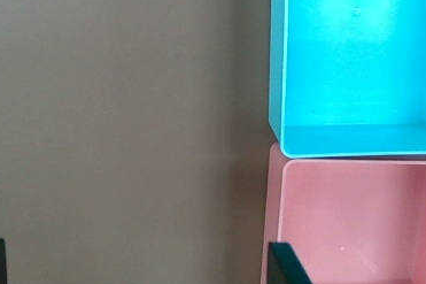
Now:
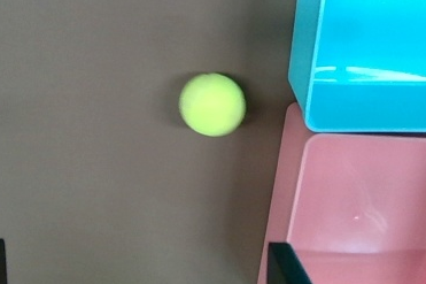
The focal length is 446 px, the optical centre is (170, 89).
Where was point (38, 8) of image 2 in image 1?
[61, 70]
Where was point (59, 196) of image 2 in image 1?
[75, 235]
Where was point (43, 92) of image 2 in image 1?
[63, 140]
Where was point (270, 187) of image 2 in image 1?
[262, 222]
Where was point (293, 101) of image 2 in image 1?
[274, 141]
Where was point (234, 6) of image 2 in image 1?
[220, 63]
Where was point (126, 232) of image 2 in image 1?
[135, 270]
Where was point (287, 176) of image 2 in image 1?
[273, 205]
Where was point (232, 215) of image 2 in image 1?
[230, 250]
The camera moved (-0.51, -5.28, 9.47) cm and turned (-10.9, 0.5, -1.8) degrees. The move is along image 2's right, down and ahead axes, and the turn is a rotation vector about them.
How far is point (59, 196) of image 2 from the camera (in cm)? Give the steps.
Same point in image 1: (75, 235)
Lens distortion: small
Without the rotation = (75, 235) rotated by (10.9, -0.5, 1.8) degrees = (72, 143)
Parallax in y = 143 - 196 = -53 px
Pixels from centre = 143 - 89 = 54 px
Depth = (focal length * move down - pixels from centre * move ahead) / parallax = (446 * (-5.28) - 54 * 9.47) / (-53) = (-2354.88 - 511.38) / (-53) = -2866.26 / (-53) = 54.1 cm
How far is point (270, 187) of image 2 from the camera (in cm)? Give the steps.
Same point in image 1: (262, 222)
Lens distortion: small
Without the rotation = (262, 222) rotated by (10.9, -0.5, 1.8) degrees = (252, 136)
Parallax in y = 136 - 187 = -51 px
Pixels from centre = 136 - 89 = 47 px
Depth = (focal length * move down - pixels from centre * move ahead) / parallax = (446 * (-5.28) - 47 * 9.47) / (-51) = (-2354.88 - 445.09) / (-51) = -2799.97 / (-51) = 54.9 cm
